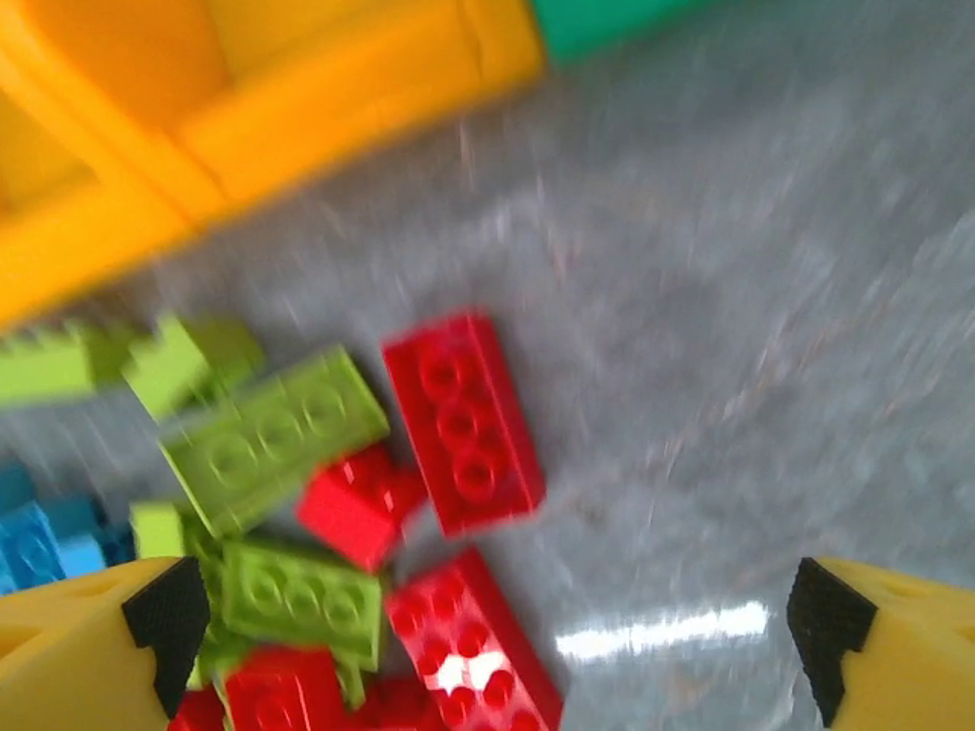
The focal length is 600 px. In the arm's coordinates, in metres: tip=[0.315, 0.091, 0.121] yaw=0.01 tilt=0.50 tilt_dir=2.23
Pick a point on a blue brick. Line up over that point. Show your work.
Blue brick: pixel (28, 547)
Spot straight below the gripper: (597, 449)
Offset right in the image ~ -0.224 m
Offset up in the image ~ -0.049 m
Image right, in the arm's axes = (cos(yaw), sin(yaw)) = (cos(0.01), sin(0.01)) = (1.000, 0.010)
Image up, in the arm's axes = (-sin(yaw), cos(yaw)) = (-0.010, 1.000)
Move = offset right * image right + offset up * image up = -0.224 * (1.000, 0.010) + (-0.049) * (-0.010, 1.000) = (-0.224, -0.051) m
Target = tip + move = (0.315, 0.091) + (-0.224, -0.051) = (0.091, 0.040) m
Length of the move = sqrt((-0.224)**2 + (-0.051)**2) = 0.230 m
Already lined up (within 0.02 m)? 0.230 >= 0.02, so no
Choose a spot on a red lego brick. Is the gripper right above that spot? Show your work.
Red lego brick: pixel (448, 372)
Spot straight below the gripper: (597, 449)
Offset right in the image ~ -0.045 m
Offset up in the image ~ 0.025 m
Image right, in the arm's axes = (cos(yaw), sin(yaw)) = (cos(0.01), sin(0.01)) = (1.000, 0.010)
Image up, in the arm's axes = (-sin(yaw), cos(yaw)) = (-0.010, 1.000)
Move = offset right * image right + offset up * image up = -0.045 * (1.000, 0.010) + 0.025 * (-0.010, 1.000) = (-0.045, 0.025) m
Target = tip + move = (0.315, 0.091) + (-0.045, 0.025) = (0.270, 0.116) m
Length of the move = sqrt((-0.045)**2 + 0.025**2) = 0.051 m
Lined up (within 0.02 m)? 0.051 >= 0.02, so no
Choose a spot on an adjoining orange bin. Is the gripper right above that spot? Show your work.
Adjoining orange bin: pixel (238, 98)
Spot straight below the gripper: (597, 449)
Offset right in the image ~ -0.094 m
Offset up in the image ~ 0.104 m
Image right, in the arm's axes = (cos(yaw), sin(yaw)) = (cos(0.01), sin(0.01)) = (1.000, 0.010)
Image up, in the arm's axes = (-sin(yaw), cos(yaw)) = (-0.010, 1.000)
Move = offset right * image right + offset up * image up = -0.094 * (1.000, 0.010) + 0.104 * (-0.010, 1.000) = (-0.095, 0.103) m
Target = tip + move = (0.315, 0.091) + (-0.095, 0.103) = (0.220, 0.194) m
Length of the move = sqrt((-0.095)**2 + 0.103**2) = 0.140 m
Lined up (within 0.02 m)? 0.140 >= 0.02, so no
